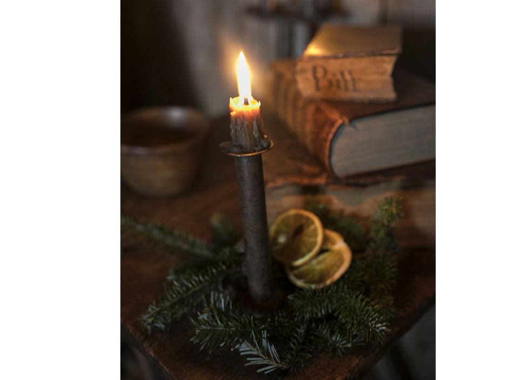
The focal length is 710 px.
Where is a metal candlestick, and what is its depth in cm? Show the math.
Position in the image: (254, 219)
Edges: (247, 152), (262, 300)
Size in the image = sqrt((262 - 247)**2 + (300 - 152)**2) = 149 px
True size ~ 14.3 cm
Depth = focal length * true size / size in the image = 710 * 14.3 / 149 = 68.1 cm
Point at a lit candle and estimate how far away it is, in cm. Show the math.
Position in the image: (246, 114)
Edges: (240, 51), (250, 151)
Size in the image = sqrt((250 - 240)**2 + (151 - 51)**2) = 100 px
True size ~ 9.0 cm
Depth = focal length * true size / size in the image = 710 * 9.0 / 100 = 63.9 cm
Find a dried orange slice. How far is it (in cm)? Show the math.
Position in the image: (323, 264)
Edges: (296, 285), (347, 244)
Size in the image = sqrt((347 - 296)**2 + (285 - 244)**2) = 65 px
True size ~ 6.8 cm
Depth = focal length * true size / size in the image = 710 * 6.8 / 65 = 74.3 cm
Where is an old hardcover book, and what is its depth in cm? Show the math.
Position in the image: (360, 124)
Edges: (277, 112), (434, 136)
Size in the image = sqrt((434 - 277)**2 + (136 - 112)**2) = 159 px
True size ~ 17.9 cm
Depth = focal length * true size / size in the image = 710 * 17.9 / 159 = 79.9 cm
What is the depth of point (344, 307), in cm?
68.8
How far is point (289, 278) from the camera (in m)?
0.760
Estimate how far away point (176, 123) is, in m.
1.058
